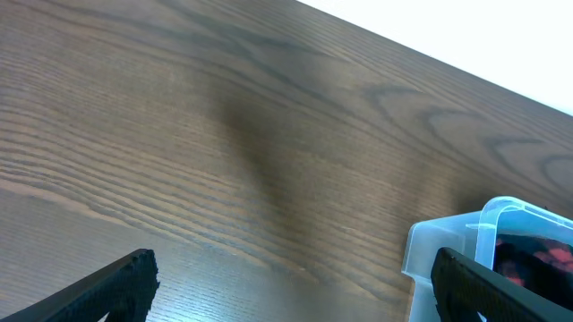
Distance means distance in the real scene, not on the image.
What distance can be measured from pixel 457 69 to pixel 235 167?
36.7cm

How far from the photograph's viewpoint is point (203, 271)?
1.023ft

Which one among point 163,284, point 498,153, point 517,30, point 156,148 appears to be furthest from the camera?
point 498,153

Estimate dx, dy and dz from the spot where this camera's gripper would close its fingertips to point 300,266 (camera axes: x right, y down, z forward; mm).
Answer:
(14, 87, 238)

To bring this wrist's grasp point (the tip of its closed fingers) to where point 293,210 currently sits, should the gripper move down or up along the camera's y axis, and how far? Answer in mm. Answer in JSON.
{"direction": "down", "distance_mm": 25}

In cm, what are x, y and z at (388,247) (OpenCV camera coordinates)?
(12.3, 10.6, 35.9)

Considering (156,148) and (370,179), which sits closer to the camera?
(156,148)

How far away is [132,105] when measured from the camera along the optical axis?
0.334 meters

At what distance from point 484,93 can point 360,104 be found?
211mm

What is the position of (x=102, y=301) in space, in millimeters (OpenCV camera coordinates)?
(-45, 34, 69)

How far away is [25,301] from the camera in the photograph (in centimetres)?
27.5

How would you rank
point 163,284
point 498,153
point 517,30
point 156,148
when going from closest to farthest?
point 163,284, point 156,148, point 517,30, point 498,153

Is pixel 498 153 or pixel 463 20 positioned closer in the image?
pixel 463 20

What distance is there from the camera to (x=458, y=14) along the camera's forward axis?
1.196ft

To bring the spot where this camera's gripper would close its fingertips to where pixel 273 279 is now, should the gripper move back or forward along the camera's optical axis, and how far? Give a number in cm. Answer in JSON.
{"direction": "forward", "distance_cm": 22.9}

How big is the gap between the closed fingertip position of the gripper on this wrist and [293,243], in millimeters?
250

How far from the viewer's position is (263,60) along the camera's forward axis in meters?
0.379

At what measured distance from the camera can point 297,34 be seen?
1.306ft

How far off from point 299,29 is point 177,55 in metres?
0.166

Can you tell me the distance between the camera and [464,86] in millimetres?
437

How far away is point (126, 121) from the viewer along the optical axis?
0.329 meters

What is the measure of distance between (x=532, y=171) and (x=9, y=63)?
690mm

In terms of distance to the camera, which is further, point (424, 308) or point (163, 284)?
point (424, 308)

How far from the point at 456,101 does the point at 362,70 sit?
0.152 meters

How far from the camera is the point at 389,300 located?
0.346 meters

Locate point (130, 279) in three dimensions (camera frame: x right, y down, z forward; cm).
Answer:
(-4.4, 3.3, 8.0)

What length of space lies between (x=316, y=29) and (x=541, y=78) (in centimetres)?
33.8
